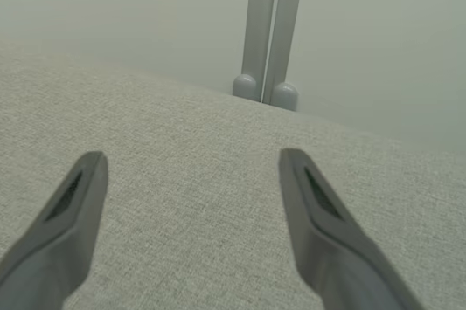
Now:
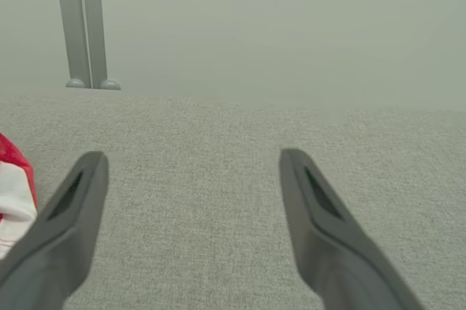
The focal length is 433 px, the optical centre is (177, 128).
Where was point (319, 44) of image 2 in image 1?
out of view
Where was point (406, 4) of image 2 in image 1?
out of view
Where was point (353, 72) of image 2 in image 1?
out of view
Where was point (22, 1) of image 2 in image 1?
out of view
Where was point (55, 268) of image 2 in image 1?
on the gripper
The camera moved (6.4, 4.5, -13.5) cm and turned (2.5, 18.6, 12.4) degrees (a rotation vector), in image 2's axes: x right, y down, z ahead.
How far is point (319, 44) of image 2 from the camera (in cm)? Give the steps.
Match in image 1: out of view, so can't triangulate
Estimated depth ≈ 77.7 cm
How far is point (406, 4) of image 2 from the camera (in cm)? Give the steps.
Match in image 1: out of view, so can't triangulate
Estimated depth ≈ 73.1 cm
